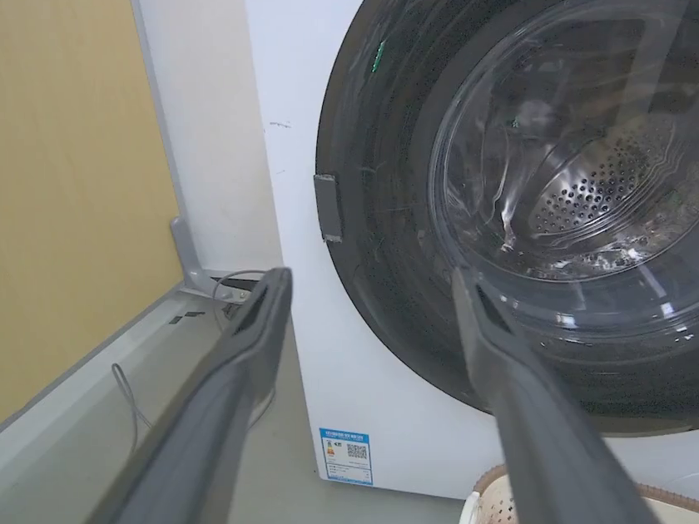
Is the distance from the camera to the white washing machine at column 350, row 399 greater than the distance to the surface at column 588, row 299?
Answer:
yep
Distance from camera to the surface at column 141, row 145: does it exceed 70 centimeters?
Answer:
yep
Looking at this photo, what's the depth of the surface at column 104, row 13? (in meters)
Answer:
around 0.807 meters
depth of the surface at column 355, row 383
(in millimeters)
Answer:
around 502 millimeters
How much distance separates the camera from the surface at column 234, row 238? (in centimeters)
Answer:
around 111.3 centimeters
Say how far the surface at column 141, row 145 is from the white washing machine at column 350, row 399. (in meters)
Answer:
around 0.769 meters
